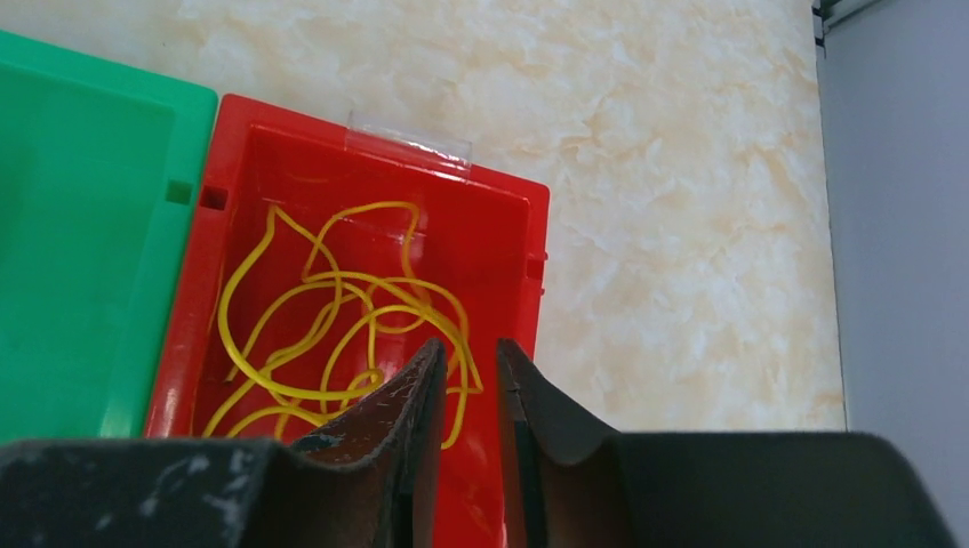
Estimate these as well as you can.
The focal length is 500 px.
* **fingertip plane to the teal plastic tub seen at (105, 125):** 2.4 in.
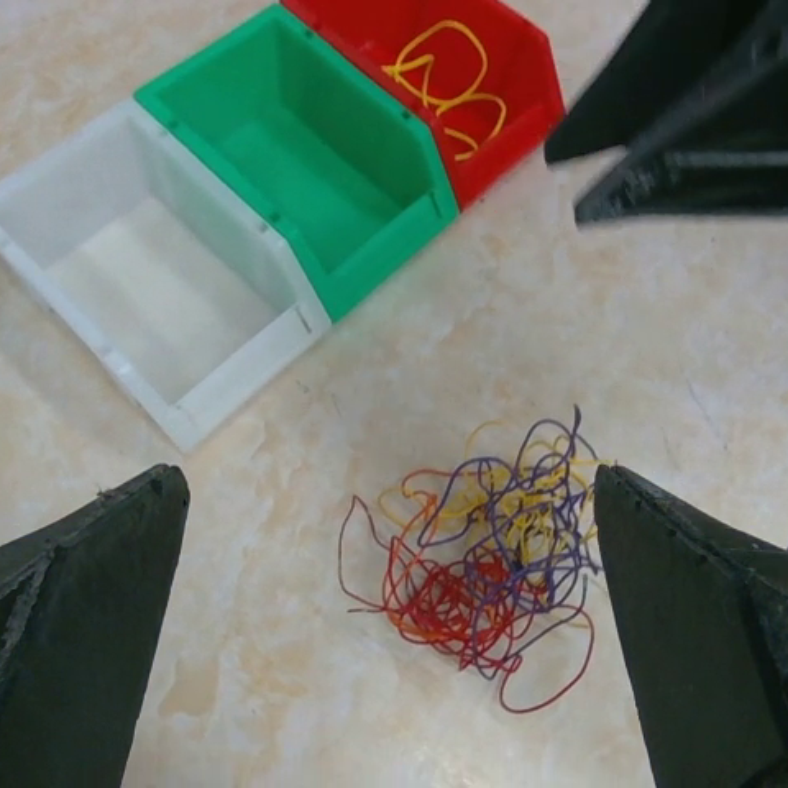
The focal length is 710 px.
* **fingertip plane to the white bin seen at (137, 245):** 12.0 in.
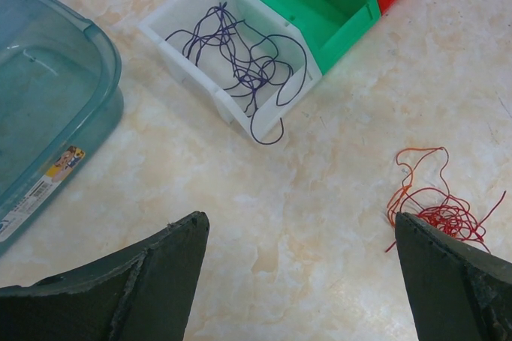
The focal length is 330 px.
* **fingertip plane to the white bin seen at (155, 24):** 11.4 in.
